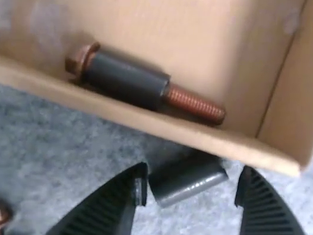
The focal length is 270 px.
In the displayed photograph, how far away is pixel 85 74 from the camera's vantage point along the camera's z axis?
0.400ft

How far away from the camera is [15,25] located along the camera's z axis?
0.455ft

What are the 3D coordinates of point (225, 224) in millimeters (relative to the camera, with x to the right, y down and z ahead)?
(35, 54, 134)

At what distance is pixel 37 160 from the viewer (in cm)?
14.2

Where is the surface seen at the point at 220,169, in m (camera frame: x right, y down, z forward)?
(0.030, 0.025, 0.124)

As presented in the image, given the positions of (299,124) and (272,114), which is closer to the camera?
(299,124)

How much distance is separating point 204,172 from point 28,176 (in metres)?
0.091

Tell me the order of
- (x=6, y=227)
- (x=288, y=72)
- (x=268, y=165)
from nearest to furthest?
(x=268, y=165)
(x=288, y=72)
(x=6, y=227)

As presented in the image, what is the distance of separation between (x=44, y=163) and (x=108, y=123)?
1.57 inches

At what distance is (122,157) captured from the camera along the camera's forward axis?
0.138 m

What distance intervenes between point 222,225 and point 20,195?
10.6cm

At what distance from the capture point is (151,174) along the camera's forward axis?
13.4cm

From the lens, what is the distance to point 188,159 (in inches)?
5.20

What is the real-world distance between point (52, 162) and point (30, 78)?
0.065 meters

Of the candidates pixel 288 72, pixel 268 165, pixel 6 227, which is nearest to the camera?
pixel 268 165

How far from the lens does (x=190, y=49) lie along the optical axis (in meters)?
0.133

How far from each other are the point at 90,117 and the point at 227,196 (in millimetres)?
80

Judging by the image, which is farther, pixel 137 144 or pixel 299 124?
pixel 137 144

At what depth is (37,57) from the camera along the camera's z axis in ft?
0.452

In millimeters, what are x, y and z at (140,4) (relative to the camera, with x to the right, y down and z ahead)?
(-8, -56, 134)

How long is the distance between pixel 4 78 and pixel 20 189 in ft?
0.251

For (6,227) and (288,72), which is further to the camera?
(6,227)

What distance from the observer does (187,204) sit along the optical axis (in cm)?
13.5
